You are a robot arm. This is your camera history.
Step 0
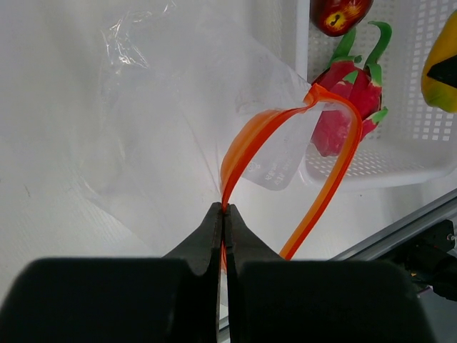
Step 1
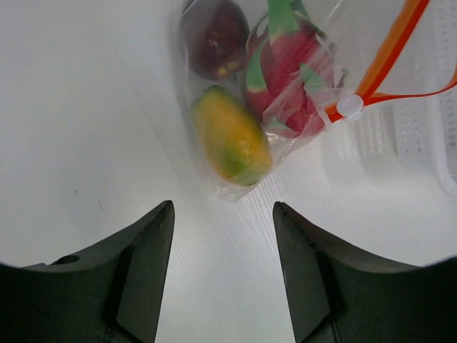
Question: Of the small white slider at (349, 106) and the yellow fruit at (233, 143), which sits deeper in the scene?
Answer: the yellow fruit

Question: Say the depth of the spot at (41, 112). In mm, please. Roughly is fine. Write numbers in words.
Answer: three hundred thirteen millimetres

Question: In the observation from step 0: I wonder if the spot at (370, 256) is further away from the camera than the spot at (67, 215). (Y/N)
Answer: Y

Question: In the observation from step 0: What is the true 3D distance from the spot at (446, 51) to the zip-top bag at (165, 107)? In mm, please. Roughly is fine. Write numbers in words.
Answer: three hundred twenty-four millimetres

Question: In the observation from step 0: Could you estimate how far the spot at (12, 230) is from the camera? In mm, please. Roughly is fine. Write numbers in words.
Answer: three hundred forty-seven millimetres

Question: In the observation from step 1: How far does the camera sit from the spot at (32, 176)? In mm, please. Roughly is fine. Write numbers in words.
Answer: three hundred fourteen millimetres

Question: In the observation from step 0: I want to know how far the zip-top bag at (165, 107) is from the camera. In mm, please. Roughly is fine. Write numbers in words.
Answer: three hundred sixty-six millimetres

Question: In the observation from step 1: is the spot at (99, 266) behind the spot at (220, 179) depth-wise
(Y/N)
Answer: N

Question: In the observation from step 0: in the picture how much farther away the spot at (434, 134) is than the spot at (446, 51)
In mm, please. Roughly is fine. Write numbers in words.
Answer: one hundred twenty-one millimetres

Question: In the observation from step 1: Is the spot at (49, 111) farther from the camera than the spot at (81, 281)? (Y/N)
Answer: Y

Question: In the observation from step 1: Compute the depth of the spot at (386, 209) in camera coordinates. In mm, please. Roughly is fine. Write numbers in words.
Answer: three hundred fifty-seven millimetres

